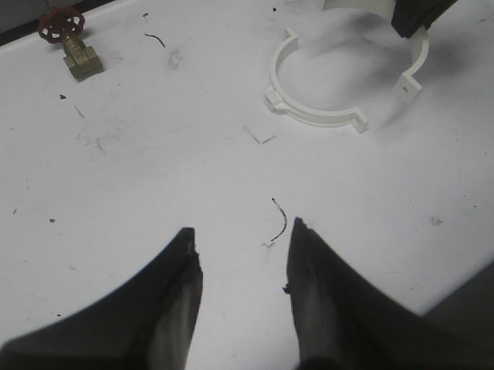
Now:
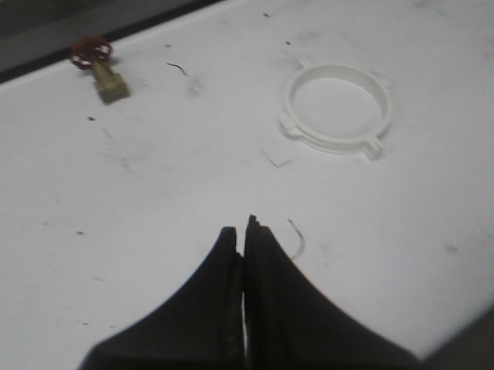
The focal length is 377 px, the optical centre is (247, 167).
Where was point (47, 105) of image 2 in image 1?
[16, 82]
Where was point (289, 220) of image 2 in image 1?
[273, 199]
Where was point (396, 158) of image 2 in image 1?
[388, 132]
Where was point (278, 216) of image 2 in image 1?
[262, 197]
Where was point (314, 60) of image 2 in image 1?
[302, 27]
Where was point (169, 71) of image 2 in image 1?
[146, 42]
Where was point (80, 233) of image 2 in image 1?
[52, 220]
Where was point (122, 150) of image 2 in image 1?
[96, 130]
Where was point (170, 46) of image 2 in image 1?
[148, 15]
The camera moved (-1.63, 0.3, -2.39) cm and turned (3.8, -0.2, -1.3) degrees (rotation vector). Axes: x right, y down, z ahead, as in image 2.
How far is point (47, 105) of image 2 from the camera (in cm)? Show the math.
In image 1: (16, 82)
Lens distortion: small
With the camera's turn undone = (16, 82) rotated by (-3.8, 0.2, 1.3) degrees = (22, 103)
Shift in x = 22 − 47 = -25 px
Pixels from centre = 22 − 247 = -225 px
Depth = (focal length × move right − pixels from centre × move ahead) / shift = (377 × (-1.63) − (-225) × (-2.39)) / (-25) = (-614.51 − 537.75) / (-25) = -1152.26 / (-25) = 46.1 cm
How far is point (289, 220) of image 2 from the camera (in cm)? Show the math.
In image 1: (273, 199)
Lens distortion: small
With the camera's turn undone = (273, 199) rotated by (-3.8, 0.2, 1.3) degrees = (274, 225)
Shift in x = 274 − 289 = -15 px
Pixels from centre = 274 − 247 = 27 px
Depth = (focal length × move right − pixels from centre × move ahead) / shift = (377 × (-1.63) − 27 × (-2.39)) / (-15) = (-614.51 − (-64.53)) / (-15) = -549.98 / (-15) = 36.7 cm
